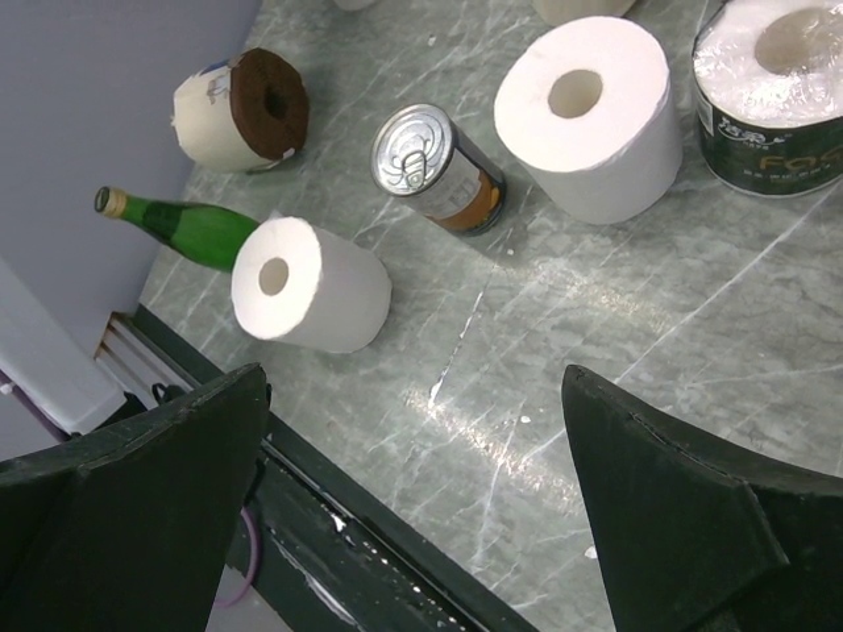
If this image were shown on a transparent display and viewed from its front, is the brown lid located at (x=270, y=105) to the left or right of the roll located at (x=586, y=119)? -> left
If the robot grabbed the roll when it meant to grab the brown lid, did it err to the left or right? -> right
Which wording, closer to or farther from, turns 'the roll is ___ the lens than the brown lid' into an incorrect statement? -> farther from
